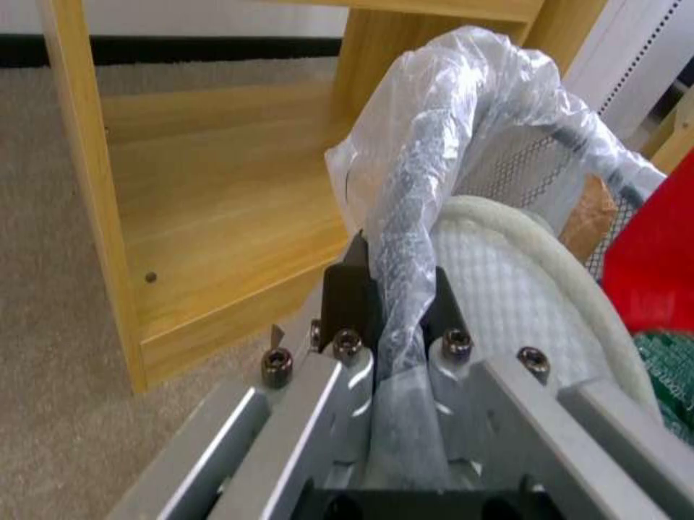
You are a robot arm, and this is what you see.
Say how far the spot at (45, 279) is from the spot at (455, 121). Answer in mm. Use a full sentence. The segment joining the spot at (45, 279) and the spot at (455, 121) has a length of 590 mm.
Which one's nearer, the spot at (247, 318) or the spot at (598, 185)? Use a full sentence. Comparing how far the spot at (247, 318) and the spot at (598, 185) are from the camera, the nearer is the spot at (598, 185).
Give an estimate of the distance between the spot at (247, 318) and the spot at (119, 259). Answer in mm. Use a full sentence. In the real scene, the spot at (247, 318) and the spot at (119, 259) are separated by 203 mm, point to point.
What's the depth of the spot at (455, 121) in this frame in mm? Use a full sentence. By my estimate, the spot at (455, 121) is 145 mm from the camera.
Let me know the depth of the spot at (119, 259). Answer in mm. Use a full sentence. The spot at (119, 259) sits 319 mm from the camera.
